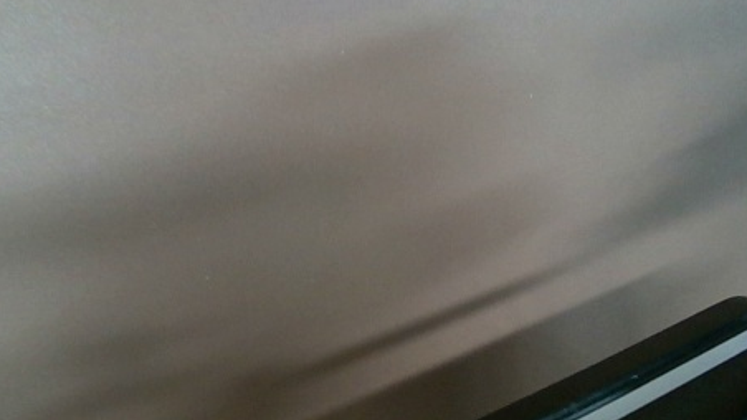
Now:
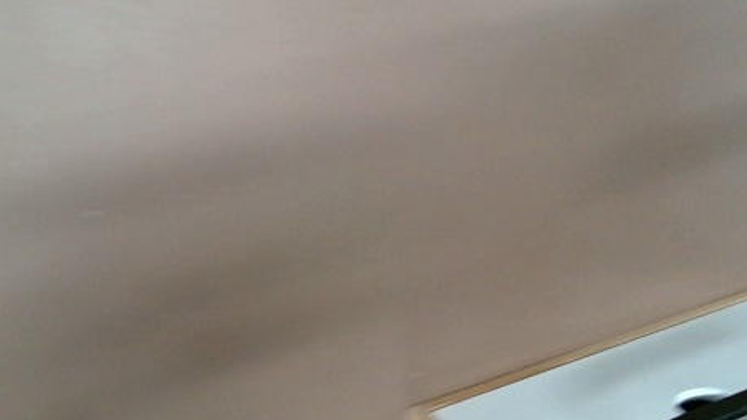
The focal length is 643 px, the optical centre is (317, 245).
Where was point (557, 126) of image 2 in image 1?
[328, 225]
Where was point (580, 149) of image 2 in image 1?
[368, 255]
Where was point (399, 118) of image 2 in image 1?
[53, 233]
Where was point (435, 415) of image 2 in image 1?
out of view
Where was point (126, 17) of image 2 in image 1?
out of view
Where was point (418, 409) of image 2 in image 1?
out of view
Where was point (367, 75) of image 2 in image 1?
out of view
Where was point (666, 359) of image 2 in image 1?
out of view
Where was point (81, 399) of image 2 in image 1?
out of view
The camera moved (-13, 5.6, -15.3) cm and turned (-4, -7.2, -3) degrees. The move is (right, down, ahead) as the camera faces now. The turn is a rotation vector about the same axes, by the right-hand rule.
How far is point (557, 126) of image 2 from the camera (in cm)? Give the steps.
In image 1: (328, 225)
Lens distortion: small
Without the rotation = (328, 225) rotated by (4, 7.2, 3) degrees = (412, 182)
Parallax in x = 412 - 557 = -145 px
Pixels from centre = 412 - 317 = 95 px
Depth = (focal length * move right - pixels from centre * move ahead) / parallax = (643 * (-13) - 95 * (-15.3)) / (-145) = (-8359 - (-1453.5)) / (-145) = -6905.5 / (-145) = 47.6 cm
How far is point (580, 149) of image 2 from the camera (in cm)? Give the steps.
In image 1: (368, 255)
Lens distortion: small
Without the rotation = (368, 255) rotated by (4, 7.2, 3) degrees = (451, 215)
Parallax in x = 451 - 580 = -129 px
Pixels from centre = 451 - 317 = 134 px
Depth = (focal length * move right - pixels from centre * move ahead) / parallax = (643 * (-13) - 134 * (-15.3)) / (-129) = (-8359 - (-2050.2)) / (-129) = -6308.8 / (-129) = 48.9 cm
